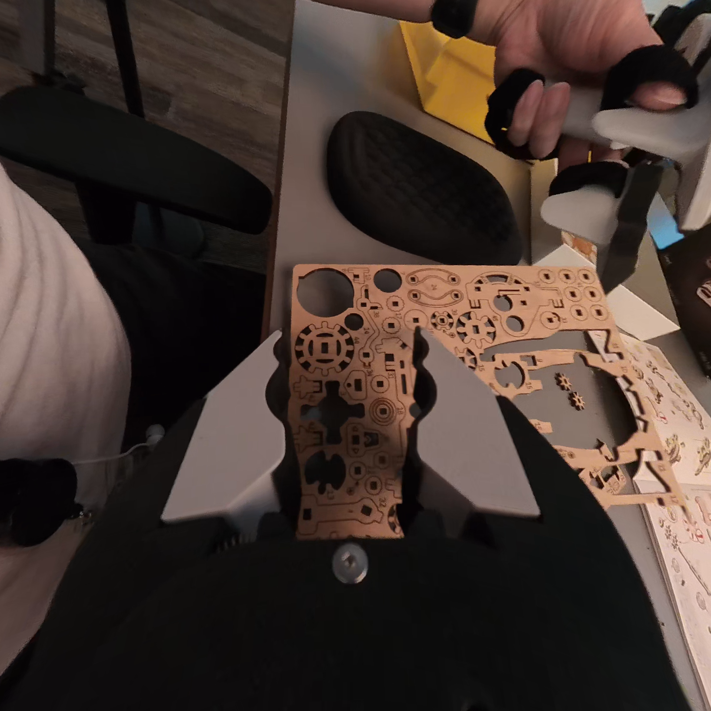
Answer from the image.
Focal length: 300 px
Which is further into the scene, the chair at (115, 154) or the laser-cut wooden parts sheet at (442, 304)?
Answer: chair
Which is further into the scene, point (646, 620) or point (629, 465)?
Answer: point (629, 465)
Which is further into the scene, point (473, 229) or point (650, 218)?
Answer: point (650, 218)
Which is further into the scene, point (704, 350) or point (382, 381)?
Answer: point (704, 350)
Depth estimate for point (423, 638), please. Give it in m. No need to be exact. Leave out the unit.
Answer: 0.04
Could you tell me how far apart point (423, 638) and the laser-cut wooden parts sheet at (442, 304) really are in m? No need to be exact. Leave out the unit.
Answer: 0.15
Please compute the straight-line distance between point (704, 350) and the chair at (115, 154). Give it in m. No need to be exact. Leave out the unit.
Answer: 0.69
